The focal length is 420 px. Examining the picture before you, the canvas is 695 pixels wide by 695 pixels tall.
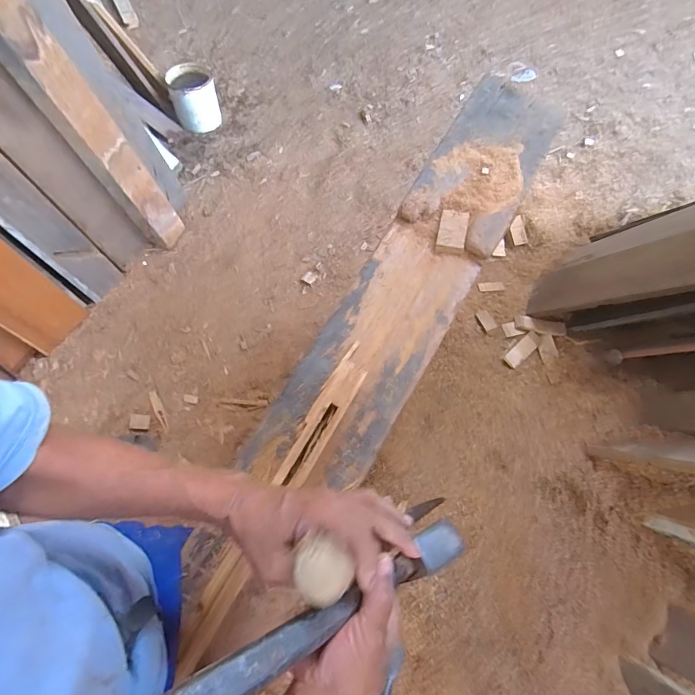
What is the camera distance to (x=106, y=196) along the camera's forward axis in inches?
50.63

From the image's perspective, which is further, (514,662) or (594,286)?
(594,286)

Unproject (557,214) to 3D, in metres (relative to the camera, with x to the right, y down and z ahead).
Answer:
(0.806, -0.508, 1.618)

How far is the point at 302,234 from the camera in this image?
1.586m

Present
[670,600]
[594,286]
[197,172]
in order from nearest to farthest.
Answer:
[670,600]
[594,286]
[197,172]

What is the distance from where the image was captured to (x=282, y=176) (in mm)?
1671

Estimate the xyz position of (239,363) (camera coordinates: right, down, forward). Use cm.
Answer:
(-35.5, 5.4, 138.9)

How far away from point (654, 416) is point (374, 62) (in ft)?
6.017

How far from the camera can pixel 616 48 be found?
1.932 metres

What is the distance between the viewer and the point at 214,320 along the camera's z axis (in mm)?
1419

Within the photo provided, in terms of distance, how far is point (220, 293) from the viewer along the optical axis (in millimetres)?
1460

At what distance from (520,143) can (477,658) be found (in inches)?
40.75

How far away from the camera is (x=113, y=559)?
0.496m

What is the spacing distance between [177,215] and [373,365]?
3.829ft

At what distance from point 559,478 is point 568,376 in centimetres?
32.1

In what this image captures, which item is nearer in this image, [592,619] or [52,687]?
[52,687]

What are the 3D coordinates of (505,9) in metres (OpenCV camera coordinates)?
(0.772, -1.650, 2.064)

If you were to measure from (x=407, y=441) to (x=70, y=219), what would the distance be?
1.156 m

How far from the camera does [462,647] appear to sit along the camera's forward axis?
891 millimetres

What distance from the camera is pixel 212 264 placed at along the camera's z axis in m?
1.509

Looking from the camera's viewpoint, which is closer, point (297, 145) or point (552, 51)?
point (297, 145)

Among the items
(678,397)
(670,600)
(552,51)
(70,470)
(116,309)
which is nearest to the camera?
(70,470)

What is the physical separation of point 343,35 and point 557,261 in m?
1.503
